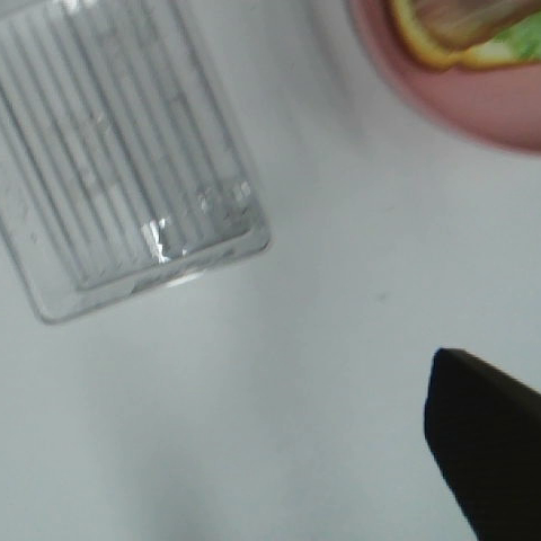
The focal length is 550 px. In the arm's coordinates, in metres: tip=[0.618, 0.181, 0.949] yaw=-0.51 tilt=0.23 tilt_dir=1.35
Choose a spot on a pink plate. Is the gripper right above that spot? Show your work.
Pink plate: pixel (512, 107)
Going straight down, the gripper lands at: (219, 248)
Offset right in the picture ≈ 0.160 m
Offset up in the picture ≈ 0.084 m
Picture right, in the arm's axes = (cos(yaw), sin(yaw)) = (cos(-0.51), sin(-0.51)) = (0.873, -0.488)
Picture up, in the arm's axes = (-sin(yaw), cos(yaw)) = (0.488, 0.873)
Move = offset right × picture right + offset up × picture up = 0.160 × (0.873, -0.488) + 0.084 × (0.488, 0.873) = (0.181, -0.005) m
New position = tip + move = (0.618, 0.181) + (0.181, -0.005) = (0.799, 0.176) m
Length of the move = √(0.181² + (-0.005)²) = 0.181 m
Lined up (within 0.02 m)? 0.181 ≥ 0.02, so no
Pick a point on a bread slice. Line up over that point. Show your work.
Bread slice: pixel (506, 50)
Going straight down, the gripper lands at: (219, 248)
Offset right in the picture ≈ 0.146 m
Offset up in the picture ≈ 0.112 m
Picture right, in the arm's axes = (cos(yaw), sin(yaw)) = (cos(-0.51), sin(-0.51)) = (0.873, -0.488)
Picture up, in the arm's axes = (-sin(yaw), cos(yaw)) = (0.488, 0.873)
Move = offset right × picture right + offset up × picture up = 0.146 × (0.873, -0.488) + 0.112 × (0.488, 0.873) = (0.182, 0.027) m
New position = tip + move = (0.618, 0.181) + (0.182, 0.027) = (0.800, 0.208) m
Length of the move = √(0.182² + 0.027²) = 0.184 m
Already lined up (within 0.02 m)? 0.184 ≥ 0.02, so no
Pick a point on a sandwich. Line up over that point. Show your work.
Sandwich: pixel (473, 34)
Going straight down, the gripper lands at: (219, 248)
Offset right in the picture ≈ 0.128 m
Offset up in the picture ≈ 0.119 m
Picture right, in the arm's axes = (cos(yaw), sin(yaw)) = (cos(-0.51), sin(-0.51)) = (0.873, -0.488)
Picture up, in the arm's axes = (-sin(yaw), cos(yaw)) = (0.488, 0.873)
Move = offset right × picture right + offset up × picture up = 0.128 × (0.873, -0.488) + 0.119 × (0.488, 0.873) = (0.170, 0.041) m
New position = tip + move = (0.618, 0.181) + (0.170, 0.041) = (0.788, 0.222) m
Length of the move = √(0.170² + 0.041²) = 0.175 m
Already lined up (within 0.02 m)? 0.175 ≥ 0.02, so no
